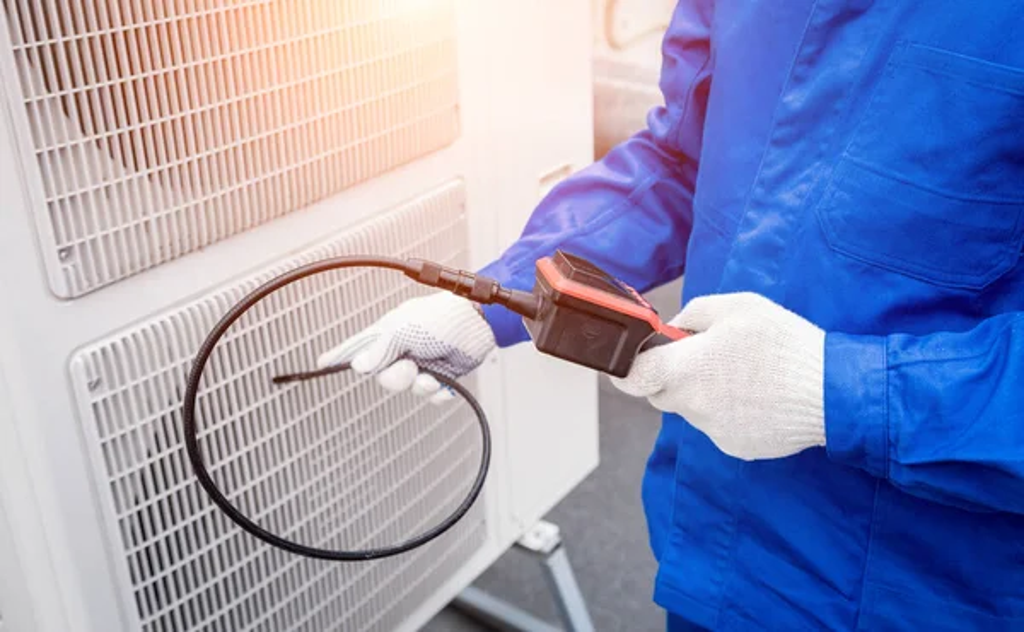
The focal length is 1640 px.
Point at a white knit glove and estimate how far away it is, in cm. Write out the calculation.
Pixel: (739, 376)
Opposite edges: (640, 354), (823, 400)
Size in the image = √((823 − 640)² + (400 − 354)²) = 189 px
Real size ≈ 14.7 cm
Depth = focal length × real size / size in the image = 1640 × 14.7 / 189 = 127.6 cm
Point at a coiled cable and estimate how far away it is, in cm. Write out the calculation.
Pixel: (309, 270)
Opposite edges: (217, 506), (480, 277)
Size in the image = √((480 − 217)² + (506 − 277)²) = 349 px
Real size ≈ 28.1 cm
Depth = focal length × real size / size in the image = 1640 × 28.1 / 349 = 132.0 cm
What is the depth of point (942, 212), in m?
1.273
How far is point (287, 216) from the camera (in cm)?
148.3
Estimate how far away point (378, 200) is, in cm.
158.3
